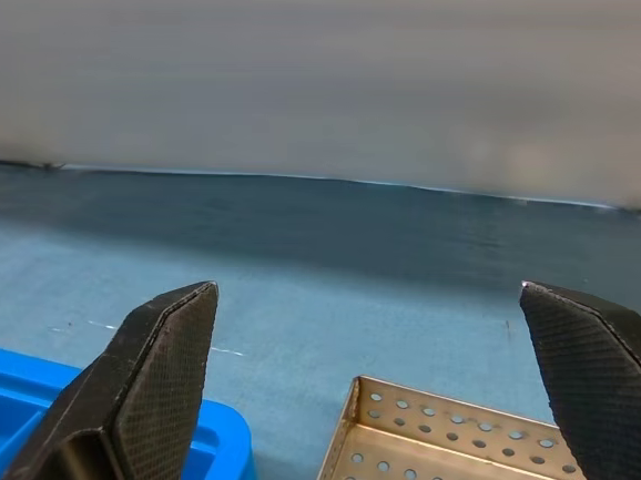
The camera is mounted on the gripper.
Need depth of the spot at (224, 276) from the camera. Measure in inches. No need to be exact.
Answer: About 15 in.
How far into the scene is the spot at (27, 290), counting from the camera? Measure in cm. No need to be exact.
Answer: Roughly 36 cm.
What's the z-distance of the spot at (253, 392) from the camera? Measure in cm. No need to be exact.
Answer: 26 cm.
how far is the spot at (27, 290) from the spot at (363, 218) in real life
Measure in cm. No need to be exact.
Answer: Straight line: 32 cm.
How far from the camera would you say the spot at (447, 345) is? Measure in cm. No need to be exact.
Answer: About 30 cm.
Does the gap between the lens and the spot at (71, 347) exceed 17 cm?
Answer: Yes
